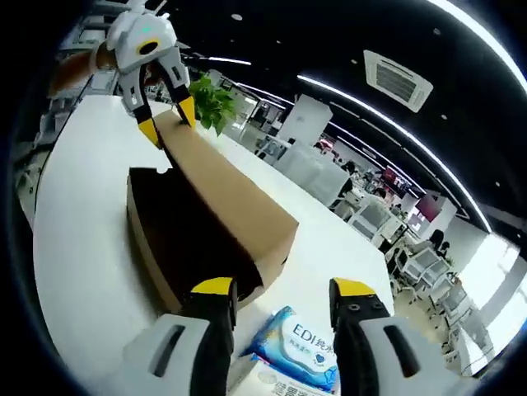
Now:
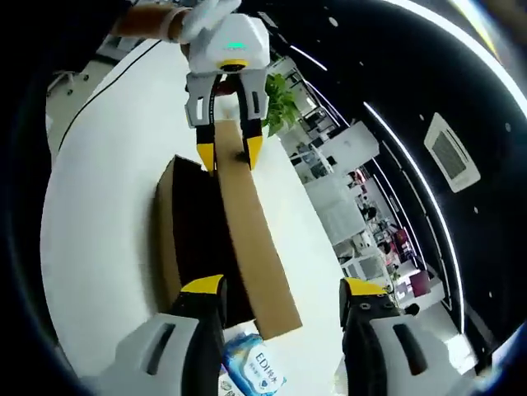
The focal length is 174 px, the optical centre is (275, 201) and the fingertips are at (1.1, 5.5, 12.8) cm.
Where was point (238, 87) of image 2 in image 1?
[160, 72]
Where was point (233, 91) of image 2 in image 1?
[158, 79]
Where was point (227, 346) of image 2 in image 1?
[257, 335]
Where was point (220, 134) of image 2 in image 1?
[158, 117]
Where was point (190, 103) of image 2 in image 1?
[125, 96]
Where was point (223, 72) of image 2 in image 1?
[144, 59]
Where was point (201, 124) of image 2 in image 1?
[137, 107]
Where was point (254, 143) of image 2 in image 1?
[187, 105]
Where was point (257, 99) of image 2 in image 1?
[177, 71]
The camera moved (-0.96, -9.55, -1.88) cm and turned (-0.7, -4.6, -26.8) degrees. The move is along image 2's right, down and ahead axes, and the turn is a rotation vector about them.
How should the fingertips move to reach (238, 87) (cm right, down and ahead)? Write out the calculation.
In image 1: (160, 72)
Lens distortion: too large to triangulate
Estimated depth ≈ 18.0 cm
Right of the camera ≈ -4.6 cm
Down from the camera ≈ -14.1 cm
From the fingertips = (right, down, depth) − fingertips = (-4.6, -14.1, 18.0) − (1.1, 5.5, 12.8) = (-5.7, -19.6, 5.2) cm
Between the fingers? no
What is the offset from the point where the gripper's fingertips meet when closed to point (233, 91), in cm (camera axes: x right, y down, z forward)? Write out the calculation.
In image 1: (158, 79)
Lens distortion: too large to triangulate
Estimated depth ≈ 19.6 cm
Right of the camera ≈ -5.7 cm
Down from the camera ≈ -14.7 cm
From the fingertips = (right, down, depth) − fingertips = (-5.7, -14.7, 19.6) − (1.1, 5.5, 12.8) = (-6.8, -20.2, 6.8) cm
Between the fingers? no
